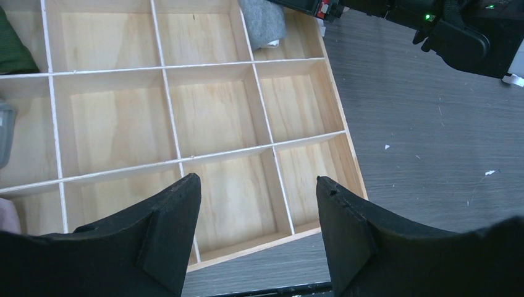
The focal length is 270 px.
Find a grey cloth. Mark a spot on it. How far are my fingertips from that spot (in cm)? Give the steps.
Where the fingertips would meet: pixel (257, 182), depth ≈ 14.9 cm
Grey cloth: pixel (262, 12), depth ≈ 34.2 cm
Ahead = object depth - fingertip depth = 34.2 - 14.9 = 19.3 cm
Right of the fingertips ≈ 0.4 cm
Down from the fingertips ≈ -19.5 cm
Distance = √(ahead² + right² + down²) = √(19.3² + 0.4² + (-19.5)²) = 27.4 cm
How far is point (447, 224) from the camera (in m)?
0.43
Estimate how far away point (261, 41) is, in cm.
35.4
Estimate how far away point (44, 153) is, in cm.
28.9
